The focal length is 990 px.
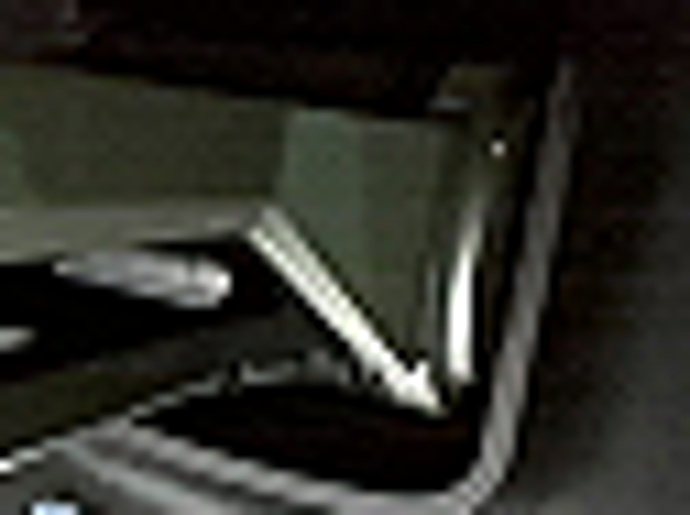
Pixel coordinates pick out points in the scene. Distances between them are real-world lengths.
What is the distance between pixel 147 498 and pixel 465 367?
17.6 centimetres

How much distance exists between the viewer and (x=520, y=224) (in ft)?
1.015

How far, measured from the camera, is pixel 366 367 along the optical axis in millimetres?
291

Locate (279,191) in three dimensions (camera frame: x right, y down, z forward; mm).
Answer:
(-14, -14, 219)

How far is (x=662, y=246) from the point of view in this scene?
1.066 feet

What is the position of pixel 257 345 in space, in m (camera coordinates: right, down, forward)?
(-0.023, 0.023, 0.257)

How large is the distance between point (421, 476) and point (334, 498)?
32mm

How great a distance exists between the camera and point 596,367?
33.5cm

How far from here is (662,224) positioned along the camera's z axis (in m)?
0.325

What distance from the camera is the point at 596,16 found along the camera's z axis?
1.079 ft

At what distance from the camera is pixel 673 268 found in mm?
325

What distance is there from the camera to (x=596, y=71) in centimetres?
32.8

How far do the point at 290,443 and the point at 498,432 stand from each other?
0.273 feet

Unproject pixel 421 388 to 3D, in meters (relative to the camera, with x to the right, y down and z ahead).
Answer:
(0.023, 0.040, 0.300)

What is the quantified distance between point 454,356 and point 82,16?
237mm

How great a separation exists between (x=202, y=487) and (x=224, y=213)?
222 millimetres

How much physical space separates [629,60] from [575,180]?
0.042 meters

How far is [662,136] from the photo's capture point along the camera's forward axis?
0.323 metres
